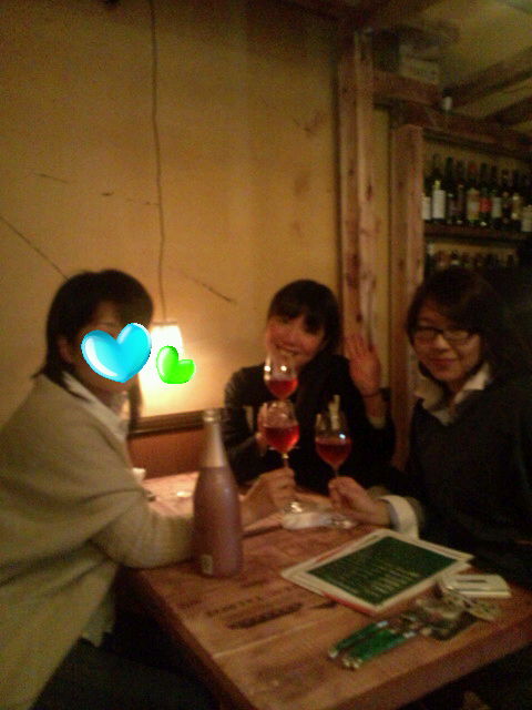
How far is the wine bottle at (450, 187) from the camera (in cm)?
261.4
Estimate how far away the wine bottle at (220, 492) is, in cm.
107.5
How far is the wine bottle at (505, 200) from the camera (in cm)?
286.6
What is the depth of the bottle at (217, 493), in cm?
107.5
